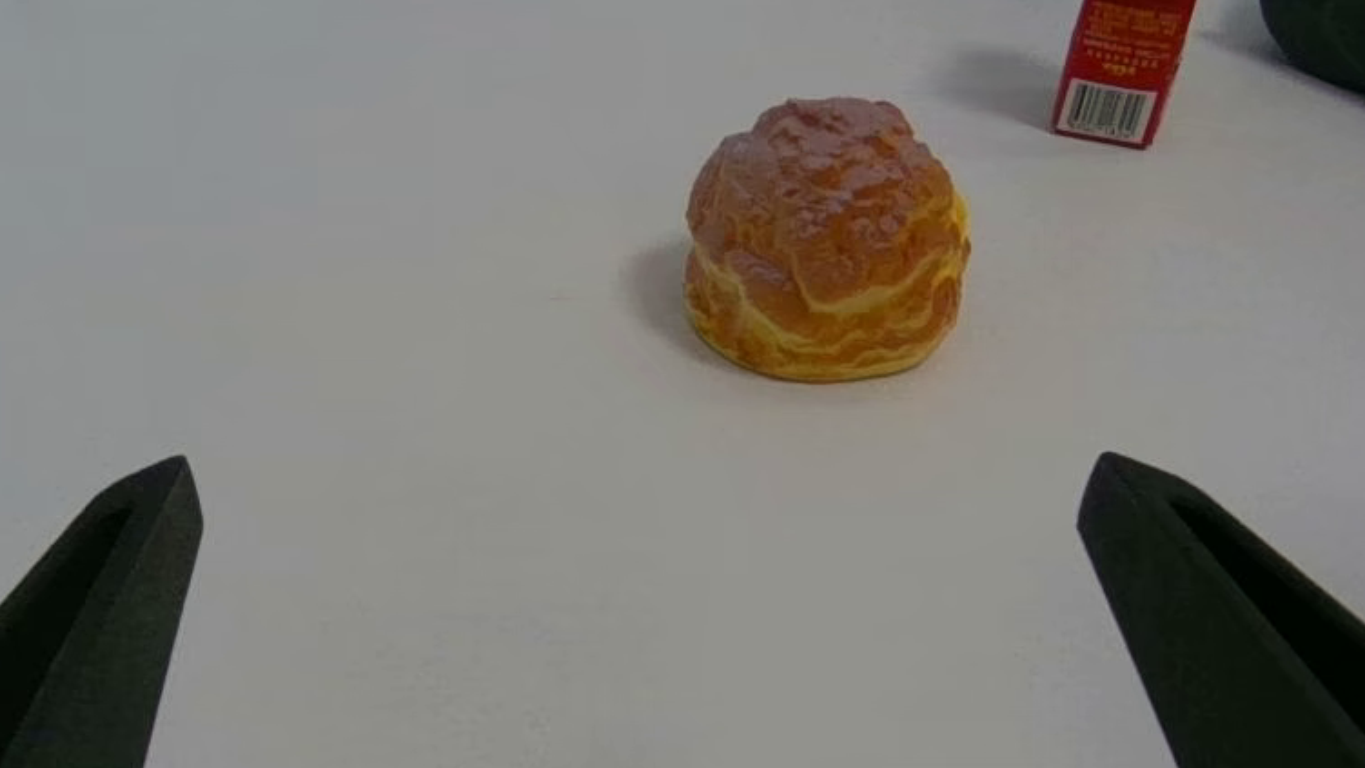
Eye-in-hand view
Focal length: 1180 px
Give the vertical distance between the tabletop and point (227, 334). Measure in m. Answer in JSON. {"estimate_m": 0.000}
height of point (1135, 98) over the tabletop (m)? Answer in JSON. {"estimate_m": 0.017}
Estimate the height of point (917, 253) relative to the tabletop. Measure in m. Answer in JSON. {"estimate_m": 0.036}
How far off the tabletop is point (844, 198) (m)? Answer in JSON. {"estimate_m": 0.049}
